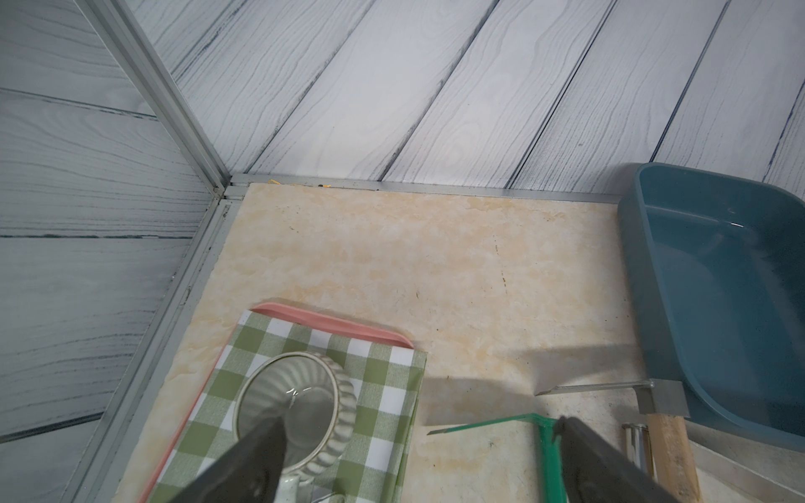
> The green checked cloth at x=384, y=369 left of the gripper? Return JSON.
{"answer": true}
> lateral offset of the ribbed bowl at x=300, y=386 from the gripper fingers? (in metres) Round it. Return JSON. Positive means right.
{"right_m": -0.12}
> How much farther forward along the tool axis is the ribbed bowl than the fingertips? (in metres) Round it. Return JSON.
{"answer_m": 0.15}
